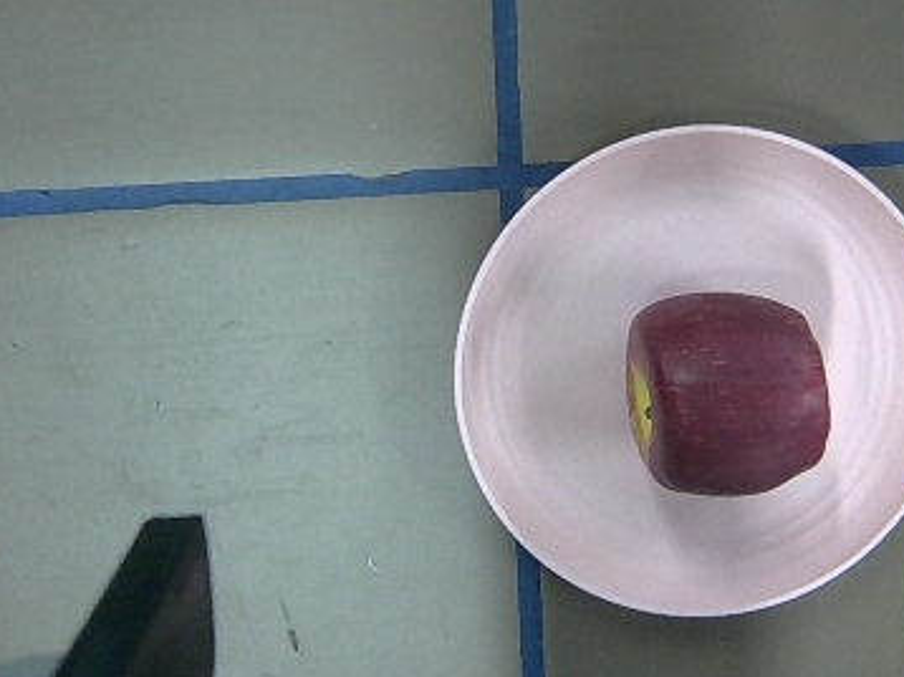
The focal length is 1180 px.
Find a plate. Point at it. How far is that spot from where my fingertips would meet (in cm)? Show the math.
Where the fingertips would meet: at (562, 542), depth: about 15.9 cm
Plate: at (695, 208), depth: about 47.6 cm
Forward = object depth - fingertip depth = 47.6 - 15.9 = 31.7 cm
Right of the fingertips: about 7.6 cm
Down from the fingertips: about -5.8 cm
Distance = sqrt(forward^2 + right^2 + down^2) = sqrt(31.7^2 + 7.6^2 + (-5.8)^2) = 33.1 cm
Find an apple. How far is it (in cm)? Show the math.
Location: (723, 367)
Edge pixels: (728, 294), (728, 493)
Span in the image = 493 - 294 = 199 px
Physical span: about 7.1 cm
Distance = focal length * physical span / span in the image = 1180 * 7.1 / 199 = 42.1 cm
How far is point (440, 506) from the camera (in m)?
0.497
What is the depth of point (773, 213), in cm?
47.4
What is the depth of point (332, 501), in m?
0.496
